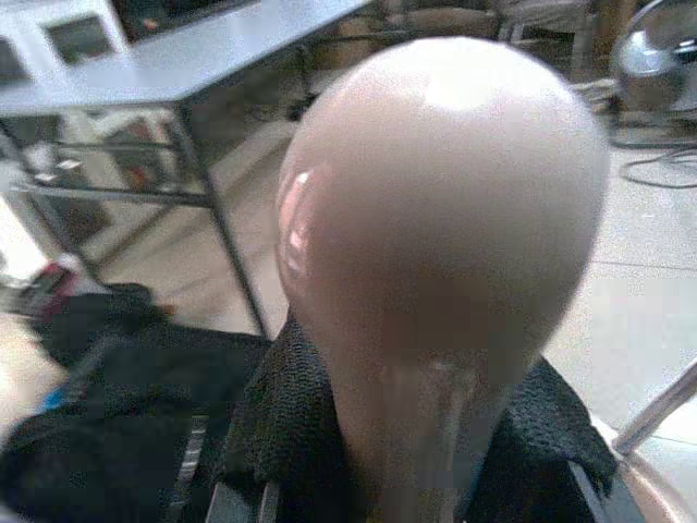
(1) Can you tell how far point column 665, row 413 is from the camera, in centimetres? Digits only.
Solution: 41.1
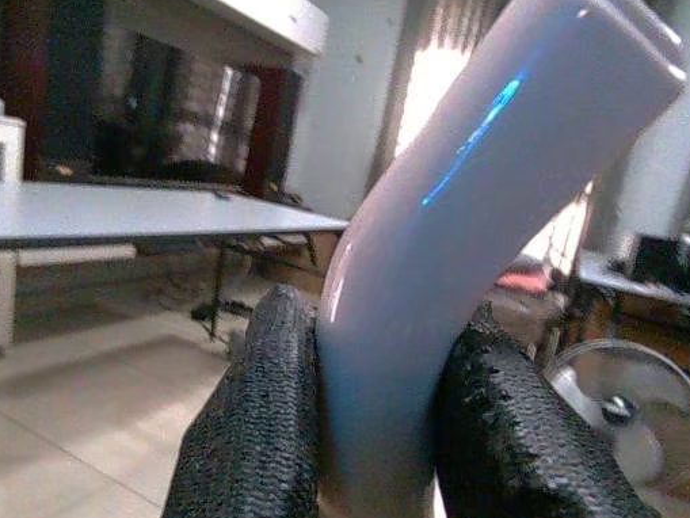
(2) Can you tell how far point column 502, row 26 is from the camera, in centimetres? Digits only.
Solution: 7.7
